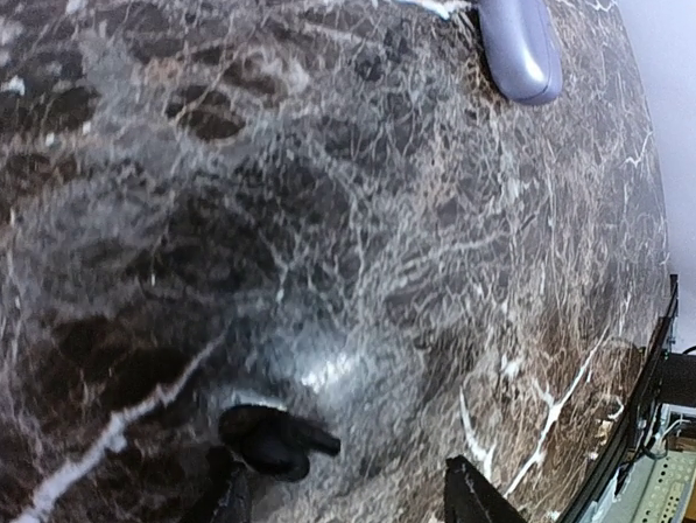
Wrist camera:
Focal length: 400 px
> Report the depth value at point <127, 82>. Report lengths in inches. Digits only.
3.0
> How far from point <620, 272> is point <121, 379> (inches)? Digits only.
13.1
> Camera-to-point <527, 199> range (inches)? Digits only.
6.9
